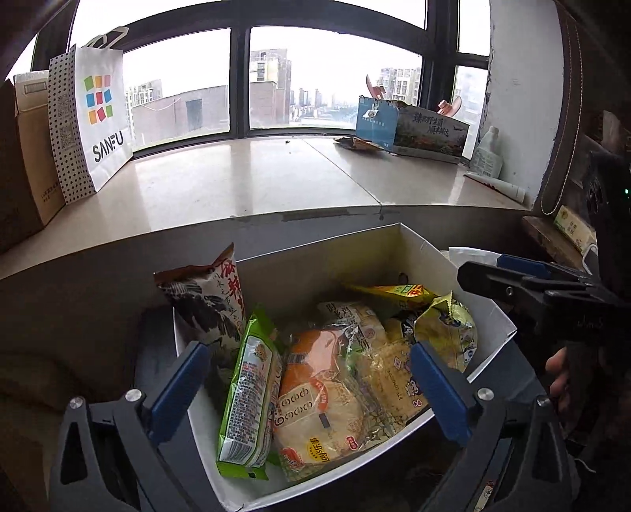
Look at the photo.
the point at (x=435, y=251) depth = 0.268 metres
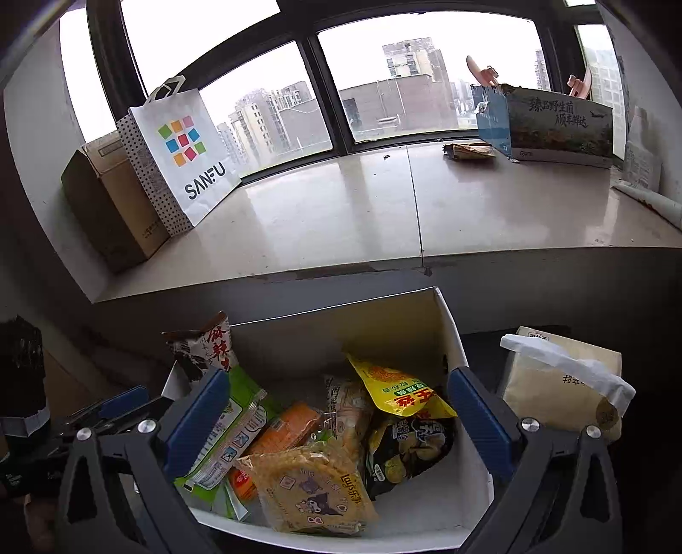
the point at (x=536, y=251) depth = 0.206 metres
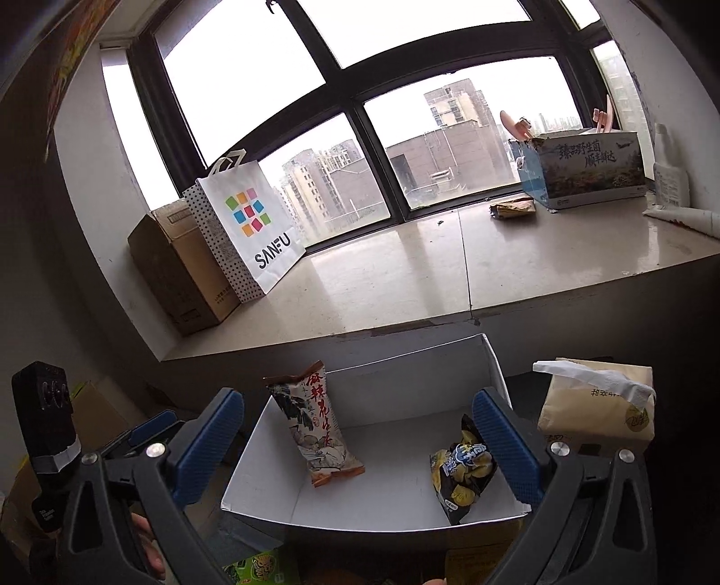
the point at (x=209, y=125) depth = 0.827 metres
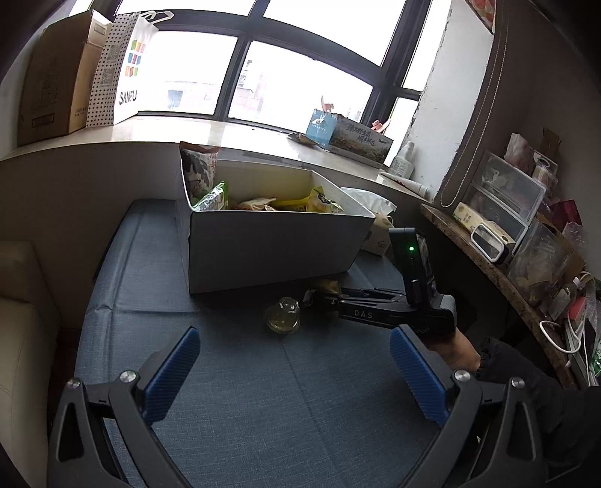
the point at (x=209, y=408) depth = 0.176 metres
